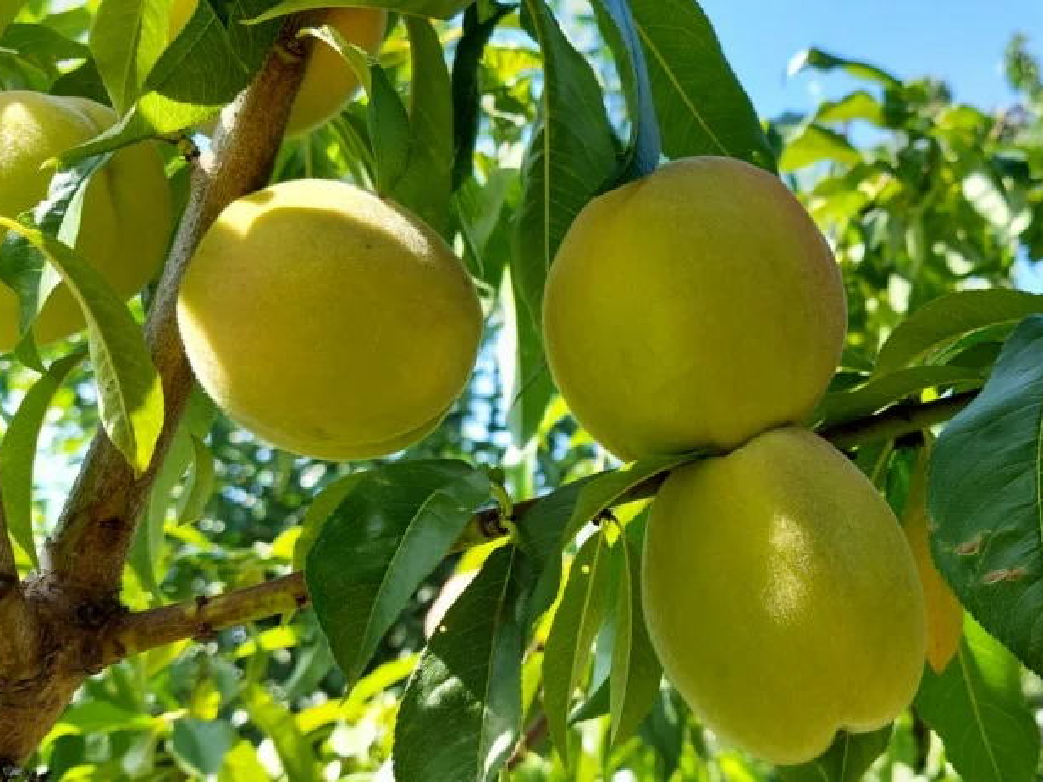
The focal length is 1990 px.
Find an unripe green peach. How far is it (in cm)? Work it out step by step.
Position in the image: (781, 596)
Opposite edges: (733, 454), (830, 738)
Size in pixels = √((830 − 733)² + (738 − 454)²) = 300 px
True size ≈ 7.1 cm
Distance from the camera = focal length × true size ÷ size in pixels = 1990 × 7.1 ÷ 300 = 47.1 cm
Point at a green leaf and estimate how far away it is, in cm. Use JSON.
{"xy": [1042, 496], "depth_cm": 40.8}
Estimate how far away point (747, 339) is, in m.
0.49
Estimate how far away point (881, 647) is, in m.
0.47
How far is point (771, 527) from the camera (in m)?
0.47
